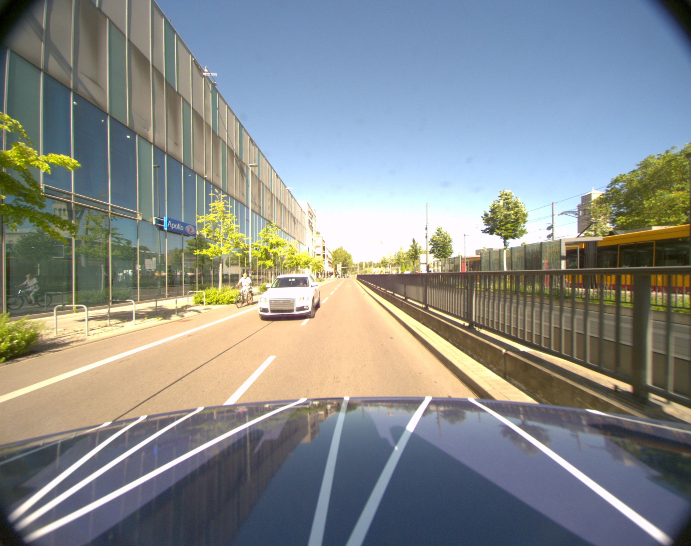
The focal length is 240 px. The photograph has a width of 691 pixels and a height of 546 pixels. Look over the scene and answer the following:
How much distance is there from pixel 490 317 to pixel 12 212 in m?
9.93

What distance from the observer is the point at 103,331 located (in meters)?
7.78

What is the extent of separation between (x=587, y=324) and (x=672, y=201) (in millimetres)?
42748

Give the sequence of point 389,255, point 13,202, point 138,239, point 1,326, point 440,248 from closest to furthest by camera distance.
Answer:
point 1,326 → point 13,202 → point 138,239 → point 440,248 → point 389,255

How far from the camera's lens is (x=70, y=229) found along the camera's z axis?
6335 mm

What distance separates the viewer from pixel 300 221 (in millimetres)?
55033

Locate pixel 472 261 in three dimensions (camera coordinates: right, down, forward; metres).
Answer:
(14.50, -1.63, 28.04)

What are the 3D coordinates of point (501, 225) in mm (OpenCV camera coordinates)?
(8785, -2872, 13803)

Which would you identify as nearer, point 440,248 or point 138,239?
point 138,239

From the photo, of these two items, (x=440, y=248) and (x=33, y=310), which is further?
(x=440, y=248)

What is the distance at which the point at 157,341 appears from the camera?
262 inches

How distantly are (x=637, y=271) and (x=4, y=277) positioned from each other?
84.7 feet

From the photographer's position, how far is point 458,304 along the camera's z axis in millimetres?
4642

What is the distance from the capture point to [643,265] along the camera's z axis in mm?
12474

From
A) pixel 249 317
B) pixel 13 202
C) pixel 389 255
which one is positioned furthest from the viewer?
pixel 389 255

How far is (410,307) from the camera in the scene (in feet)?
26.8

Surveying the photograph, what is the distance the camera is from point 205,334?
286 inches

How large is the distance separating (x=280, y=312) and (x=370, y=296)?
9.64 m

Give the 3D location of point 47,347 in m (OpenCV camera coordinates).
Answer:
(-7.60, 1.83, 6.16)

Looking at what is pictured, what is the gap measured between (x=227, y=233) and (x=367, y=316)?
412 inches

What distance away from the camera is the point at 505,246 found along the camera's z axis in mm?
14274

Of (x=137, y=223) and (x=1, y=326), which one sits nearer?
(x=1, y=326)

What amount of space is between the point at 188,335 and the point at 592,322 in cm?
865
